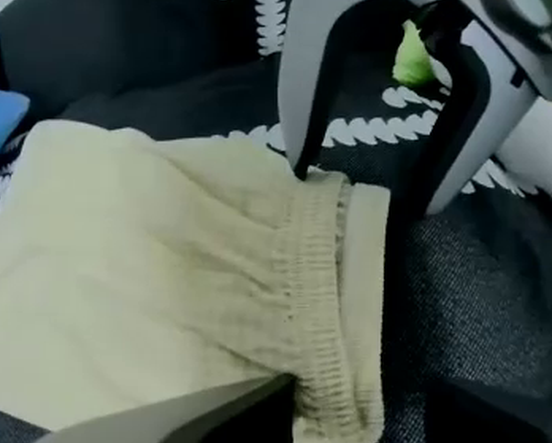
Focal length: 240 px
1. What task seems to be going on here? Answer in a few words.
Handling or folding clothing
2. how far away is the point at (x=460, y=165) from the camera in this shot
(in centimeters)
About 8.8 centimeters from the camera.
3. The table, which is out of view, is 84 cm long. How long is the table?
The table is 84 cm long.
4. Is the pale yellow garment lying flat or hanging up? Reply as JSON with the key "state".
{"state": "lying flat"}
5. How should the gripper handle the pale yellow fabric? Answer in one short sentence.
Pinch the gathered edge gently and lift slowly so the fabric doesn't snag or slip.
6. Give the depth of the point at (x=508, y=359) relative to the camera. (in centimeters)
7.3 centimeters, roughly.
